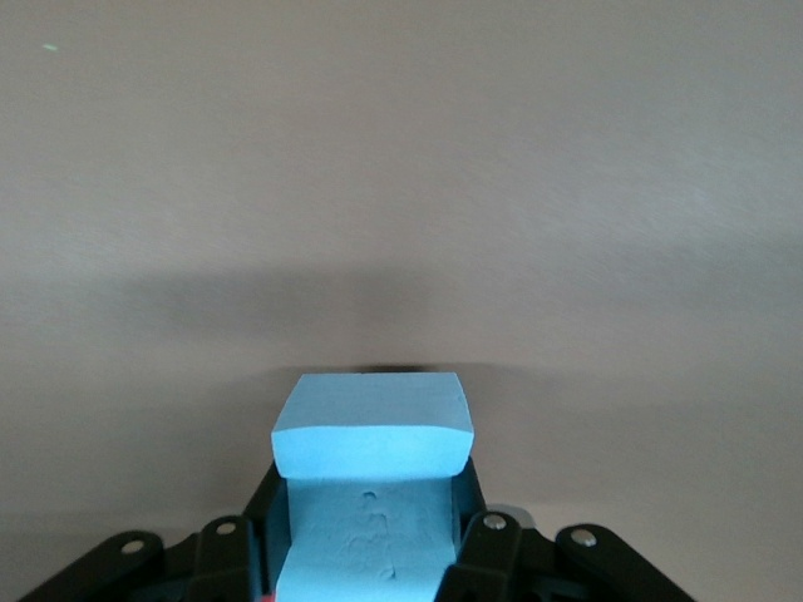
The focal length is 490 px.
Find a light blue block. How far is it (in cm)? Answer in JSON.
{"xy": [346, 427], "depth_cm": 14.5}
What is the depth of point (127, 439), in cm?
23.1
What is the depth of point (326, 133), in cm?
21.4
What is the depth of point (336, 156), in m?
0.215
